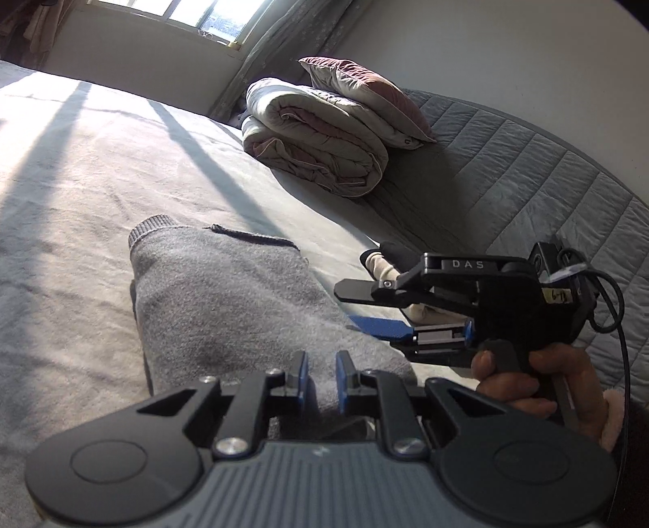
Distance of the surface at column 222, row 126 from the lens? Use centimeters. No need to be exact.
Roughly 113 cm.
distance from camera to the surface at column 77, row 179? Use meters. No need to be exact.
The depth is 0.27 m.
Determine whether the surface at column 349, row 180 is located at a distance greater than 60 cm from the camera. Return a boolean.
True
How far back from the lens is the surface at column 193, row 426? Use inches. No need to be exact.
The depth is 3 in.
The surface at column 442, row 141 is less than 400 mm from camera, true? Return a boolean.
False
